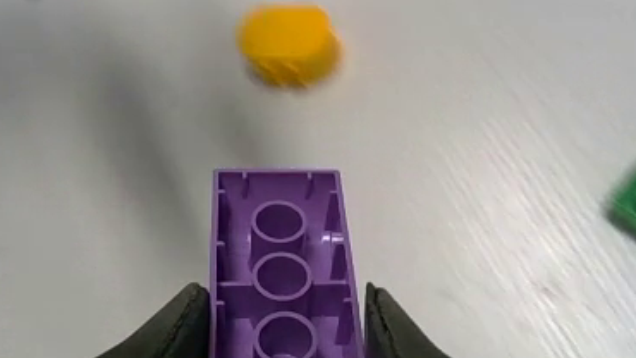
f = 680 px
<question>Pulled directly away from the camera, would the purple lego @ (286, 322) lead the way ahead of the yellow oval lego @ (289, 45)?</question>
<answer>No.</answer>
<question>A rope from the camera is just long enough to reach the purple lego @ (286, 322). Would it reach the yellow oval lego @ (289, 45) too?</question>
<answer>No.</answer>
